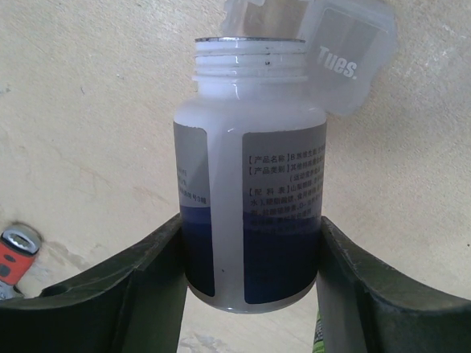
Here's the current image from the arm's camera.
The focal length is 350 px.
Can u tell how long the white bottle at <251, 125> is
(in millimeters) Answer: 84 mm
